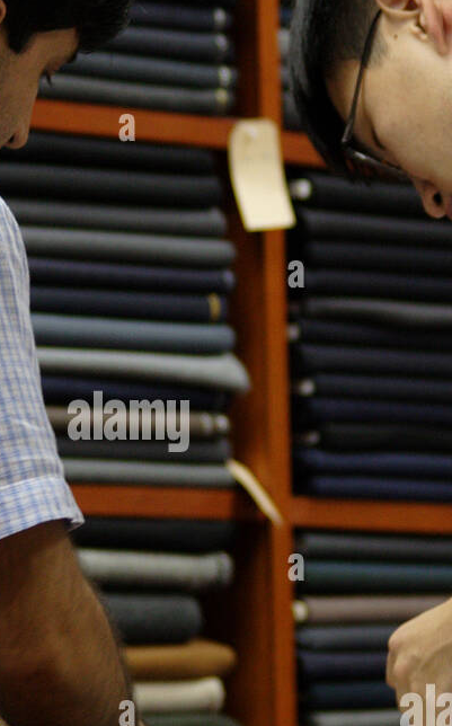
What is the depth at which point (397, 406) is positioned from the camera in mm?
5368

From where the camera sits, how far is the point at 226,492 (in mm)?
5093

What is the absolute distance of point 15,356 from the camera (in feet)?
7.28

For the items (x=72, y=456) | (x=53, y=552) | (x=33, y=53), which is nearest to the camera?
(x=53, y=552)

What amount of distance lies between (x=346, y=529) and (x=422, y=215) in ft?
1.64

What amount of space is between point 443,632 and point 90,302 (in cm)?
255

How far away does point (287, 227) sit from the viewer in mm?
5313

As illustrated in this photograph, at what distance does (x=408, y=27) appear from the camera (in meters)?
2.94

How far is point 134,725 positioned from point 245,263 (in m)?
2.78

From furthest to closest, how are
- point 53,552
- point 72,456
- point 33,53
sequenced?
point 72,456 > point 33,53 > point 53,552

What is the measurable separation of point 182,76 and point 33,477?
299 centimetres

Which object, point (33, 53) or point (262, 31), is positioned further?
point (262, 31)

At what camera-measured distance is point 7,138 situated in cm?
278

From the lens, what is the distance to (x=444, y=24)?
2901 millimetres

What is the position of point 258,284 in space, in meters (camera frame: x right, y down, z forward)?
(0.05, -0.11, 5.23)

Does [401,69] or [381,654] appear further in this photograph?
[381,654]

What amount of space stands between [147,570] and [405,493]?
0.54 metres

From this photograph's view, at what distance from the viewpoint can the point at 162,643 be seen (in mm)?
5026

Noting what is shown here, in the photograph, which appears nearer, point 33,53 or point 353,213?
point 33,53

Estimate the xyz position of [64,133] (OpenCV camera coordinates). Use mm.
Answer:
(-217, -309, 5043)

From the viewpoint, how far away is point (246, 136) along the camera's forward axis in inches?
204

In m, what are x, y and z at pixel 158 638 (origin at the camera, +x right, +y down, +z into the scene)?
(-0.09, 0.37, 4.97)

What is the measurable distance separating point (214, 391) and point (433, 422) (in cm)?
43
